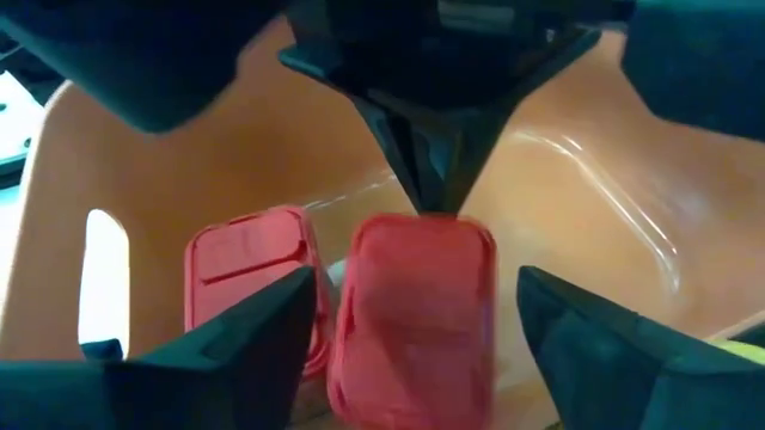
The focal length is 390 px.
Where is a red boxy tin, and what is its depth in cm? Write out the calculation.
Pixel: (410, 382)
Edges: (337, 321), (493, 325)
Apparent size = √((493 - 337)² + (325 - 321)²) = 156 px
Actual size ≈ 4.6 cm
Depth = focal length · actual size / apparent size = 390 · 4.6 / 156 = 11.5 cm
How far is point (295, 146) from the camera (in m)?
0.216
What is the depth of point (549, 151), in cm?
25.3
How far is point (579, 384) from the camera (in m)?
0.078
